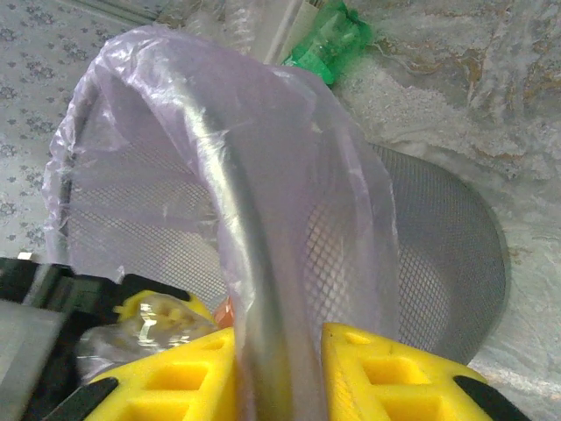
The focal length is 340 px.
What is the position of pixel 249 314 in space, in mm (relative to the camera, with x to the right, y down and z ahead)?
(-7, 23, 77)

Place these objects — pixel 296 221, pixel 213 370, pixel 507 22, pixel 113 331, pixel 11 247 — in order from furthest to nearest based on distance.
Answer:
pixel 11 247 → pixel 507 22 → pixel 113 331 → pixel 296 221 → pixel 213 370

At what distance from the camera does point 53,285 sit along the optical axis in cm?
17.0

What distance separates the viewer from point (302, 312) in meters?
0.086

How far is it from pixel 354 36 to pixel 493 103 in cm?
15.5

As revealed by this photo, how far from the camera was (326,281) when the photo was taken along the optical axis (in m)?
0.113

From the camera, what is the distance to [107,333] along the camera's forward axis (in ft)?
0.534

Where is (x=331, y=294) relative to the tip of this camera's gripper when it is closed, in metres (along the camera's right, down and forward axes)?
(0.015, -0.008, 0.020)

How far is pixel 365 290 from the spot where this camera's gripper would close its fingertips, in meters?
0.047

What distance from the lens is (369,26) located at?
37.0cm

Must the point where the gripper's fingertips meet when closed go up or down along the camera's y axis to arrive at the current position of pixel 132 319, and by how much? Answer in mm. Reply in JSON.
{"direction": "down", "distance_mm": 20}

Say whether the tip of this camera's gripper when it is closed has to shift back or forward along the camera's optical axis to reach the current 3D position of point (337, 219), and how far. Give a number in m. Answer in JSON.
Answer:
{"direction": "forward", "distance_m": 0.032}

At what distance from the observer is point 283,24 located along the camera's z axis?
0.406 metres

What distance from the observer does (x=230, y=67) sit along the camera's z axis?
12.2 centimetres

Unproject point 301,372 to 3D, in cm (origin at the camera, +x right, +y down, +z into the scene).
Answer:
(0.5, 3.7, 7.9)

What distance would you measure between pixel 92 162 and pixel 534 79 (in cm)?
33.9

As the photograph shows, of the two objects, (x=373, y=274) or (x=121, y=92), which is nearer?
(x=373, y=274)

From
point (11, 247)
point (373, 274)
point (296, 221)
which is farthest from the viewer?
point (11, 247)

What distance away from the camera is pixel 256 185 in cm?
9.0

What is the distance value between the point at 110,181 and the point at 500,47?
0.334 metres

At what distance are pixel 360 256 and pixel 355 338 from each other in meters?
0.053

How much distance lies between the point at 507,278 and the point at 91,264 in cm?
33.8

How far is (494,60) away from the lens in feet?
0.946

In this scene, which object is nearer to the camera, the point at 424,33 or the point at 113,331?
the point at 113,331

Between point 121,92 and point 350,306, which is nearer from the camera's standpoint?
point 350,306

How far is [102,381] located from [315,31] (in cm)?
38.3

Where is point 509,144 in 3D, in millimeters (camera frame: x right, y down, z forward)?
(189, -55, 281)
